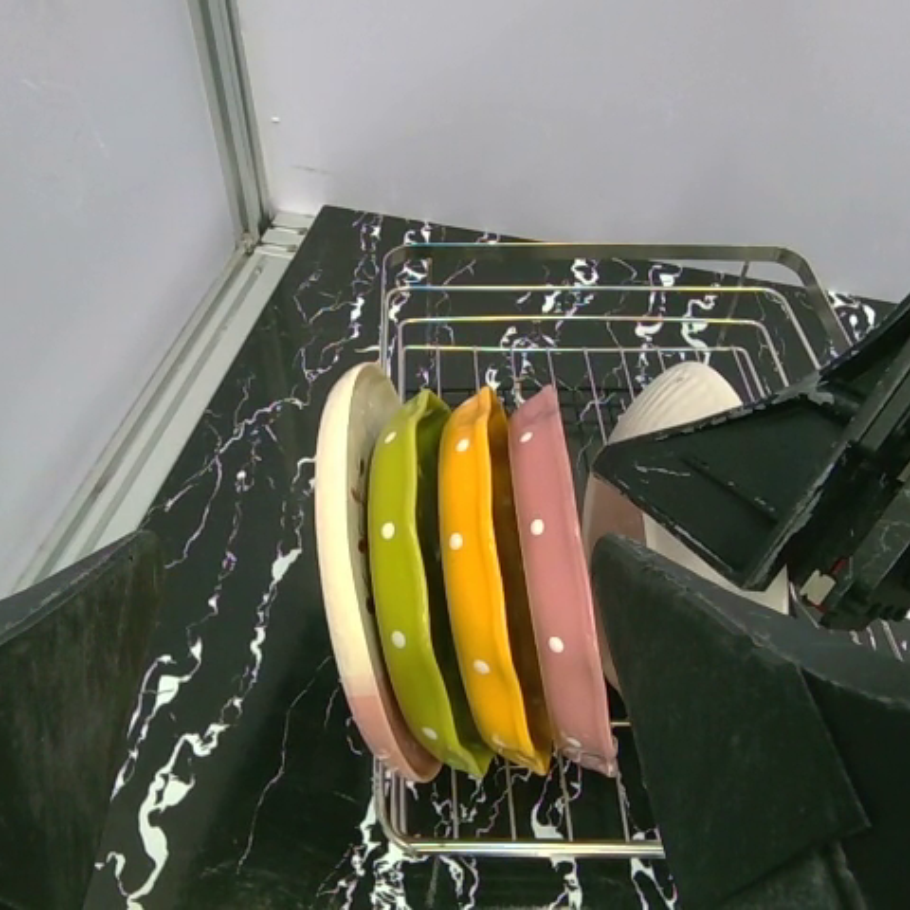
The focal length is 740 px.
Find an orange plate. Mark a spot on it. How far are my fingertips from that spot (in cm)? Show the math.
Where the fingertips would meet: at (383, 558), depth ≈ 14.9 cm
Orange plate: at (480, 548), depth ≈ 29.8 cm
Ahead = object depth - fingertip depth = 29.8 - 14.9 = 14.9 cm
Right of the fingertips ≈ 3.7 cm
Down from the fingertips ≈ 1.6 cm
Straight-line distance = √(ahead² + right² + down²) = √(14.9² + 3.7² + 1.6²) = 15.4 cm
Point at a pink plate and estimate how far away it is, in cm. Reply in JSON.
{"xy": [556, 569], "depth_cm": 29.9}
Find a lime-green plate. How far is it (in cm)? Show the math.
Pixel: (404, 535)
Edges: (400, 411), (442, 761)
Apparent span = √((442 - 400)² + (761 - 411)²) = 353 px
True span ≈ 15.7 cm
Depth = focal length × true span / apparent span = 740 × 15.7 / 353 = 32.9 cm
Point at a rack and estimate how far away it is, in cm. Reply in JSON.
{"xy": [628, 311], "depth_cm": 65.8}
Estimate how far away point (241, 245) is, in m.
0.758
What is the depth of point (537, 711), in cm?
33.0
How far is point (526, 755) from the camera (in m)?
0.322
